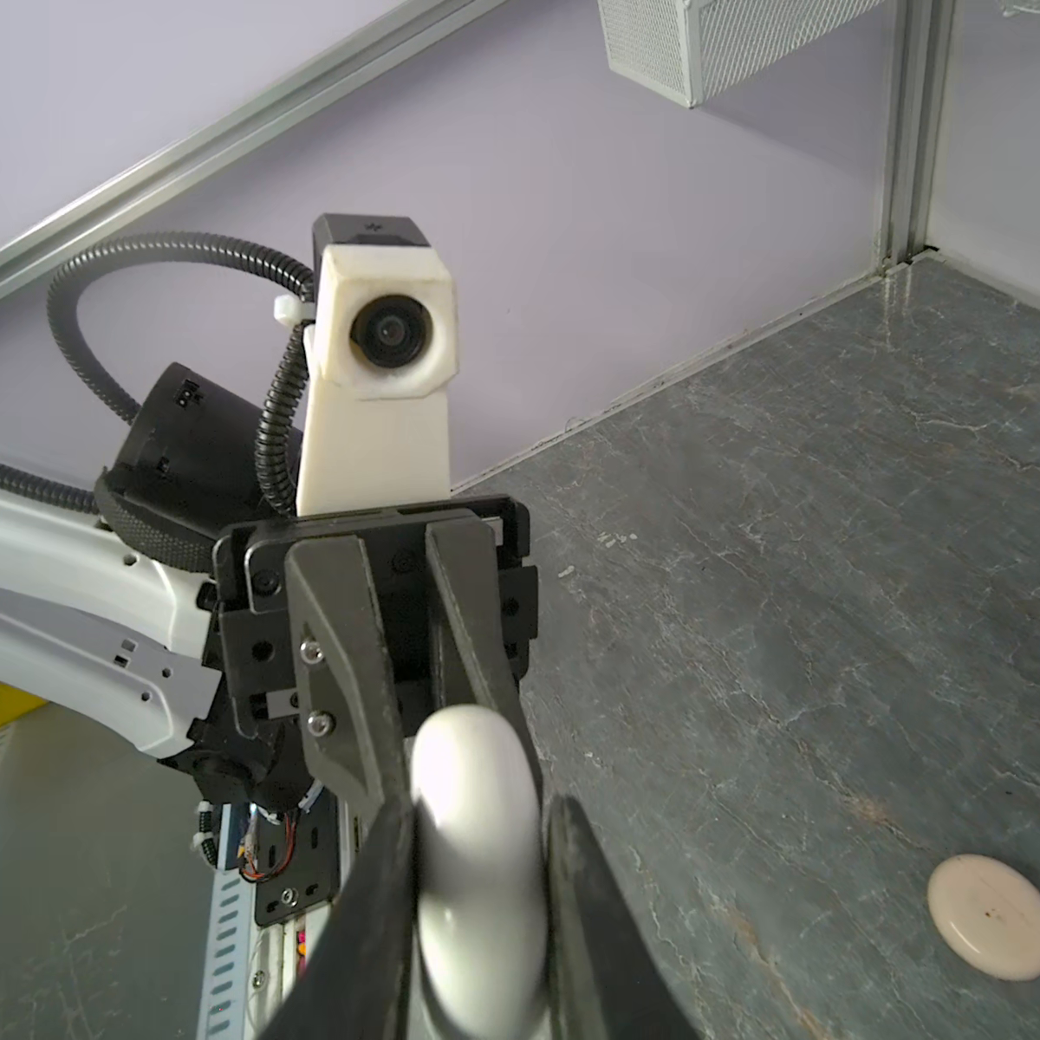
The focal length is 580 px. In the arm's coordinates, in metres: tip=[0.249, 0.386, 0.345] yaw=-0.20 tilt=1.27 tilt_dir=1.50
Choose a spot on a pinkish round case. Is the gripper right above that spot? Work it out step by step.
Pinkish round case: at (991, 916)
Where the gripper would land: (473, 837)
Offset right in the picture: about 0.147 m
Offset up in the picture: about 0.040 m (measured in the arm's xy plane; from this camera angle, the point appears below the landing spot)
Picture right, in the arm's axes = (cos(yaw), sin(yaw)) = (cos(-0.20), sin(-0.20)) = (0.980, -0.199)
Picture up, in the arm's axes = (-sin(yaw), cos(yaw)) = (0.199, 0.980)
Move = offset right * picture right + offset up * picture up = 0.147 * (0.980, -0.199) + 0.040 * (0.199, 0.980) = (0.152, 0.010) m
Goal = tip + move = (0.249, 0.386) + (0.152, 0.010) = (0.401, 0.396) m
Length of the move = sqrt(0.152^2 + 0.010^2) = 0.152 m
Lined up (within 0.02 m)? 0.152 >= 0.02, so no
